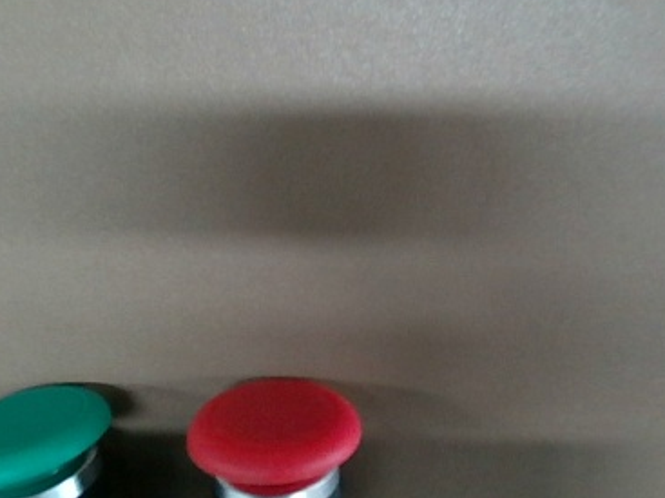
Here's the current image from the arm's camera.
What's the depth to the red button at (269, 437)?
It's about 154 millimetres away.
To pick up the red button at (269, 437), how wide is it across?
Best guess: 38 millimetres.
Tell me the distance from the camera to the green button at (22, 442).
Roughly 155 millimetres.
